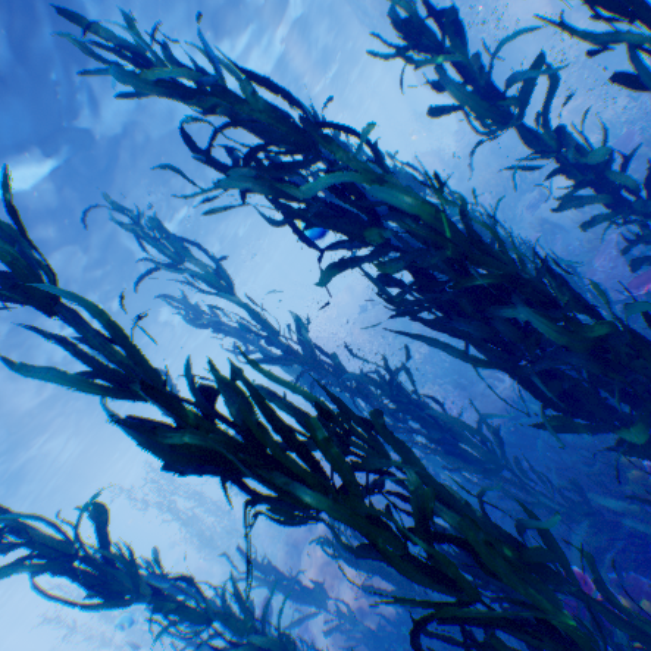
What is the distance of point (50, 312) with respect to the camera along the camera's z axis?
9.01 feet

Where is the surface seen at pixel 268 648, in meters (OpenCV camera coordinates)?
(-0.53, 3.04, 4.57)

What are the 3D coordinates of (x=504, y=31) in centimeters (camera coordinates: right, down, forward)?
(714, -1170, 1807)

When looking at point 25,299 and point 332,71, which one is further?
point 332,71

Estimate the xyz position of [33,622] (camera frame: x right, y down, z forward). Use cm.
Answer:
(-3813, 3865, 6398)

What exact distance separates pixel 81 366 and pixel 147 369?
73.6 ft

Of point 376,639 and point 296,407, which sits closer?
point 296,407

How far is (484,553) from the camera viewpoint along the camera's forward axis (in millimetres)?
2736

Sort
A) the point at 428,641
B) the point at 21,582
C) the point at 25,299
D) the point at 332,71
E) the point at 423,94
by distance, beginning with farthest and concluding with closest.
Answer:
the point at 423,94
the point at 21,582
the point at 332,71
the point at 428,641
the point at 25,299

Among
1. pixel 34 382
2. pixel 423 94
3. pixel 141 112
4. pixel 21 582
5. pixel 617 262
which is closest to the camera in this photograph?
pixel 617 262

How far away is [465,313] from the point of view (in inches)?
155

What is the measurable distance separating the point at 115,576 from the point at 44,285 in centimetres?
308

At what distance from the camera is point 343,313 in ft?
105

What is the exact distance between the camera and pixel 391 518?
263 cm

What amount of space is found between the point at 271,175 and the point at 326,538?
5096 mm

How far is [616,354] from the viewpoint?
3.38 meters

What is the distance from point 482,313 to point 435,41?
2551 mm

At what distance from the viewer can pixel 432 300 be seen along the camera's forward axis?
381cm

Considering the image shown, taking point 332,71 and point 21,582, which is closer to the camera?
point 332,71

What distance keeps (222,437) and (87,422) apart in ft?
100.0

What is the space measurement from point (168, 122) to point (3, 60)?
7115 mm

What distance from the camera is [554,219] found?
49.7 ft

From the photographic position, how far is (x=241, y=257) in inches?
1621
